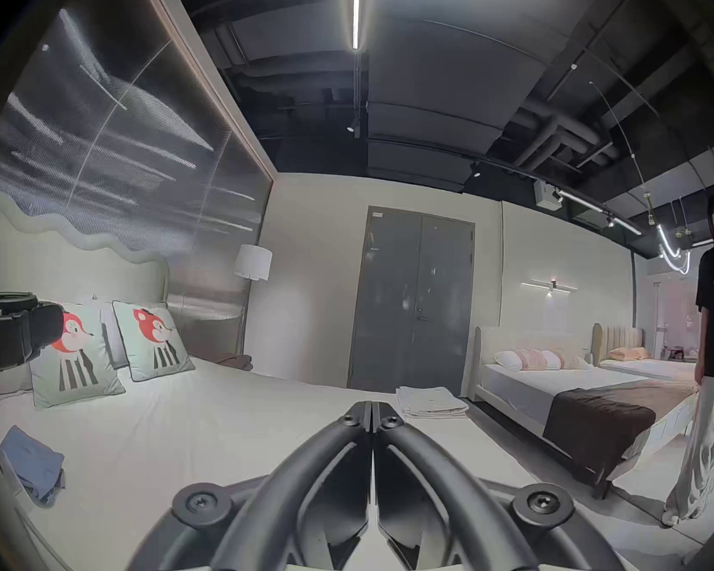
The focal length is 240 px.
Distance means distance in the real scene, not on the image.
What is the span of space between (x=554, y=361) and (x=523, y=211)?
220.3cm

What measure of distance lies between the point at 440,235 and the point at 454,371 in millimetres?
1744

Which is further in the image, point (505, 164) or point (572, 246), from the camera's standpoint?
point (572, 246)

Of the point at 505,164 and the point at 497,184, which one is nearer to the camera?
the point at 505,164

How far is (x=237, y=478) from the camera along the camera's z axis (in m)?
0.40

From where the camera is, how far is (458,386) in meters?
2.72

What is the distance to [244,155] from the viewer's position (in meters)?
2.33

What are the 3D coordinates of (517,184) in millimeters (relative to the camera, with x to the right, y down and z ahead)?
(2474, -1649, 3075)

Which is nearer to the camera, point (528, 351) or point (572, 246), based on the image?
point (528, 351)

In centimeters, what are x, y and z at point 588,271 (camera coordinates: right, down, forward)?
(378.7, -30.6, 279.4)

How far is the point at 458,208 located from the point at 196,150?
309.1 cm

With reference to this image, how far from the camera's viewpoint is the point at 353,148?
319.9 cm

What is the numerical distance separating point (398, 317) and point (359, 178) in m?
1.93

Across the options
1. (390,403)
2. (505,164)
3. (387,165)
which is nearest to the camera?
(390,403)

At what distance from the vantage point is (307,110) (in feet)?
9.83

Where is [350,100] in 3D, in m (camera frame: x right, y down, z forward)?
(-0.145, -2.603, 2.816)

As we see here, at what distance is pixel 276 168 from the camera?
320.6 cm

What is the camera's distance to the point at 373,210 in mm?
3056

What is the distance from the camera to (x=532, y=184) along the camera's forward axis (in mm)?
3071

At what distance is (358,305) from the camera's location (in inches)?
114.12

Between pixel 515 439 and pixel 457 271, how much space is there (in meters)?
2.07

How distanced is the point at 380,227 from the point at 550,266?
2.59 m

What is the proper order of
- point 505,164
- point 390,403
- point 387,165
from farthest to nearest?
1. point 387,165
2. point 505,164
3. point 390,403
